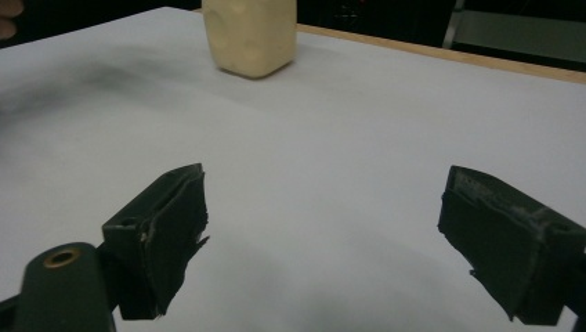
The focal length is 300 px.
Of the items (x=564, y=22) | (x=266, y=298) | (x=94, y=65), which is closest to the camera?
(x=266, y=298)

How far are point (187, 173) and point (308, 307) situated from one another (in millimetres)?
98

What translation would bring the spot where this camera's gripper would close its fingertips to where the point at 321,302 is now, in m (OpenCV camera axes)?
(0.005, 0.061, 0.035)

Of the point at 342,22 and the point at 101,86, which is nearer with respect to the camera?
the point at 101,86

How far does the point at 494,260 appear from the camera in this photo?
2.92 inches

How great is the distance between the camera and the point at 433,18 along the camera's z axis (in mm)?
1478

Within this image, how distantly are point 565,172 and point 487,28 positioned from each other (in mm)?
1530

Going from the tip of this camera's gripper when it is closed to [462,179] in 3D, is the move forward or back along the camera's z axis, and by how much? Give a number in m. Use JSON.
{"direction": "back", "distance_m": 0.029}

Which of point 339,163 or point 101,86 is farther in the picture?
point 101,86

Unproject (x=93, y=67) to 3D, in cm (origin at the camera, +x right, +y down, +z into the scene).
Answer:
(-25.4, -12.5, 38.0)

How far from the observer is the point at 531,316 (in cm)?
6.7

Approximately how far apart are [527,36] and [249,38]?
5.155ft

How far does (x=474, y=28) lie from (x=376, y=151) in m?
1.575

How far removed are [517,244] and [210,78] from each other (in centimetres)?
33.6

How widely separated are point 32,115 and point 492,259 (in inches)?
14.92

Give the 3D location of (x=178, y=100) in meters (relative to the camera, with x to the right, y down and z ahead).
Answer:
(-0.117, -0.067, 0.308)

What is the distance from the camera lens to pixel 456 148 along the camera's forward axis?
9.35 inches

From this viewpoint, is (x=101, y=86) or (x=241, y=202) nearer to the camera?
(x=241, y=202)

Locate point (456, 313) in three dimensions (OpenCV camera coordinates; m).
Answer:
(0.078, 0.070, 0.142)

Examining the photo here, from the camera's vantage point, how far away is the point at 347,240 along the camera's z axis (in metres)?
0.175

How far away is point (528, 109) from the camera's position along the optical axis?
279mm

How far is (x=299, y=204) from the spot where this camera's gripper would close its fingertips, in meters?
0.087

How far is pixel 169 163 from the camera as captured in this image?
0.230 m

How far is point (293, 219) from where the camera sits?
0.616 ft

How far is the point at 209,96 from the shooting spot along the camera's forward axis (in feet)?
1.028

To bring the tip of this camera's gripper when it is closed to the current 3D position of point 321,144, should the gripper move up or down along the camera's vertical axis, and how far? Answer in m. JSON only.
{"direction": "up", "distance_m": 0.024}

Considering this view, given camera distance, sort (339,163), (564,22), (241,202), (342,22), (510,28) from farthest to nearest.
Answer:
(342,22) → (510,28) → (564,22) → (339,163) → (241,202)
